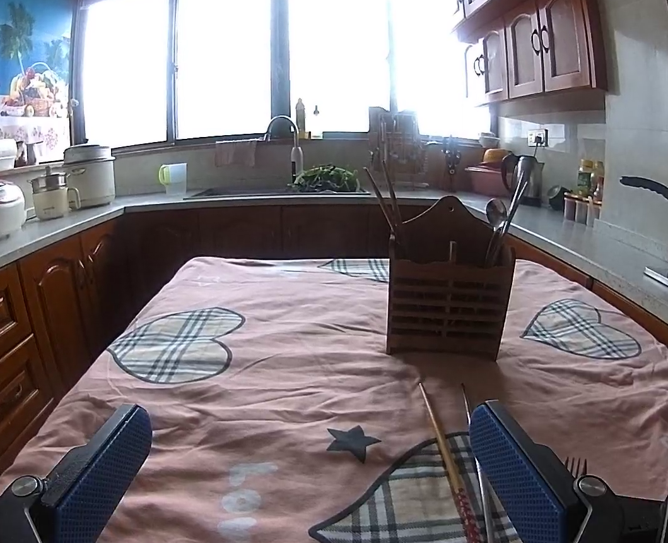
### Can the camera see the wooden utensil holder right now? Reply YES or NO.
YES.

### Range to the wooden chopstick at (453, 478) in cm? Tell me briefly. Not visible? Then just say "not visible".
Approximately 25.8 centimeters.

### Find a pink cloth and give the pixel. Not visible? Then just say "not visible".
(263, 384)

